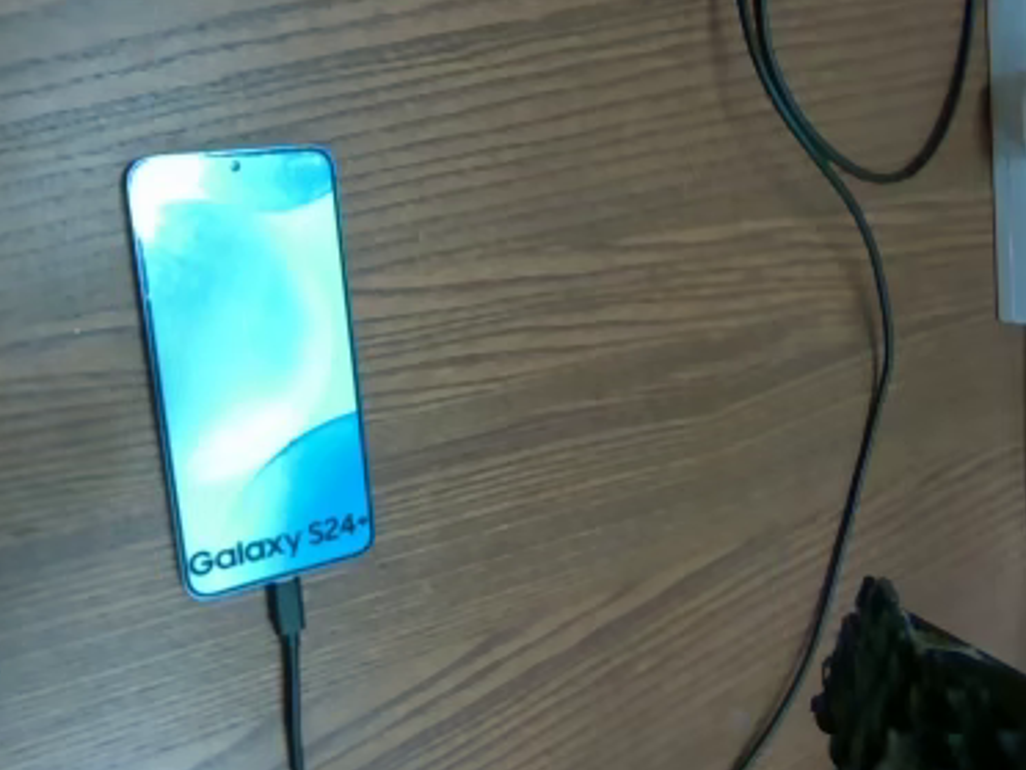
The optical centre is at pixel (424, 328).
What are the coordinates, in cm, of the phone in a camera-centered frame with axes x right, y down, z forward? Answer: (-6.6, -4.1, 31.6)
